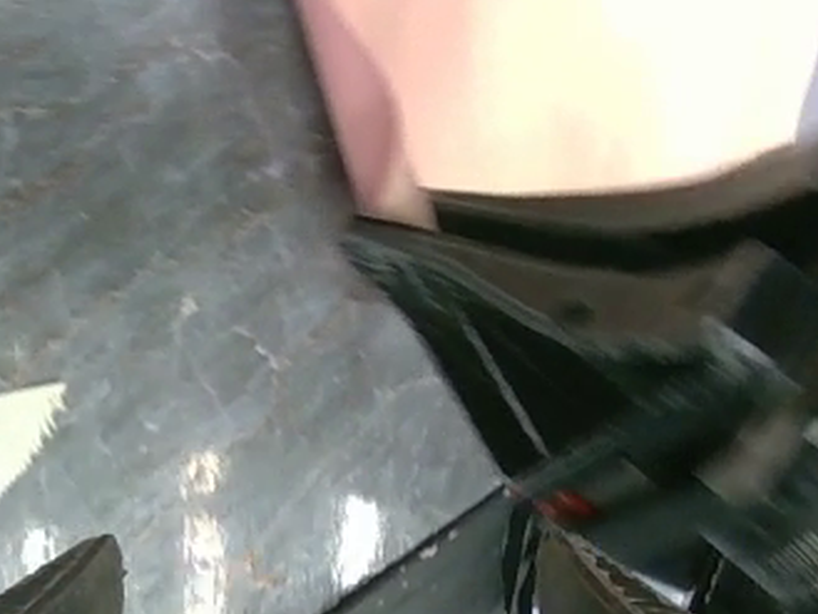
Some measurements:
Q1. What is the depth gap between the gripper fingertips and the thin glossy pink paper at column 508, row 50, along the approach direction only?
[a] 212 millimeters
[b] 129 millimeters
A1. [a]

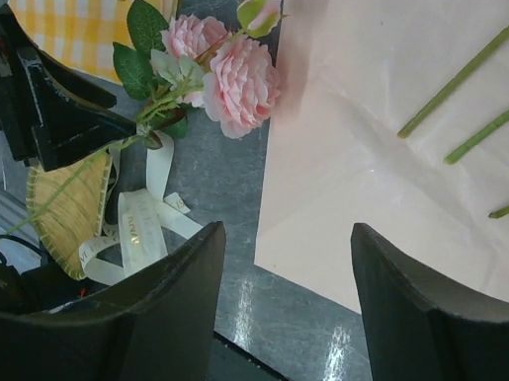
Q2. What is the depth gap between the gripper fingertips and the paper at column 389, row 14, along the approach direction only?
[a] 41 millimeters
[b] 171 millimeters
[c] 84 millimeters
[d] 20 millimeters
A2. [b]

